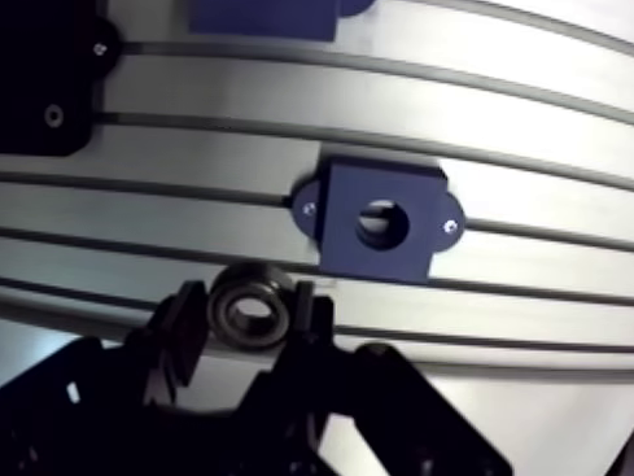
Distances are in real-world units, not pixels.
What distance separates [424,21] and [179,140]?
18.1 cm

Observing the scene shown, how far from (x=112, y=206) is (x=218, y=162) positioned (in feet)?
0.302

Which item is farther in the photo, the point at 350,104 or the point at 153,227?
the point at 153,227

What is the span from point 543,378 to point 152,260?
34.0 cm

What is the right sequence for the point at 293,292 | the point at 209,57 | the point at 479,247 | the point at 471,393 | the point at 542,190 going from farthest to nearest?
the point at 471,393 → the point at 479,247 → the point at 542,190 → the point at 209,57 → the point at 293,292

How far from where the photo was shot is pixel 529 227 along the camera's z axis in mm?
347

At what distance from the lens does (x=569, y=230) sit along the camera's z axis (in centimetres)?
33.8

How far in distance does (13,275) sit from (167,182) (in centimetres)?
18.3

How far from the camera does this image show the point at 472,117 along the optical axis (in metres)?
0.311

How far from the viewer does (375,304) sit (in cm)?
37.2

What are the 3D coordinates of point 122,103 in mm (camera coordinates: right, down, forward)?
(-135, -94, 318)

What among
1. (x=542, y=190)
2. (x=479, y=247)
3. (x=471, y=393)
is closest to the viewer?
(x=542, y=190)

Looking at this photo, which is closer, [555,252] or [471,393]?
[555,252]

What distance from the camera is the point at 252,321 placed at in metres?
0.181

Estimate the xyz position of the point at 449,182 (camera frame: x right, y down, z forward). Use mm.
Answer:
(90, -38, 330)

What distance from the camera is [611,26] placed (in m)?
0.276

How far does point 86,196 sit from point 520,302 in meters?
0.345

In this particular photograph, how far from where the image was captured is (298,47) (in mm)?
304

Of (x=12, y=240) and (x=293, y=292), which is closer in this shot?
(x=293, y=292)

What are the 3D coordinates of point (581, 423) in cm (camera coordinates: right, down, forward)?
(25.2, 17.7, 40.2)

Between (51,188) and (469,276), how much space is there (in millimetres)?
328

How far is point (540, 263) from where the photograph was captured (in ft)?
1.152

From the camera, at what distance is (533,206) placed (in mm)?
333
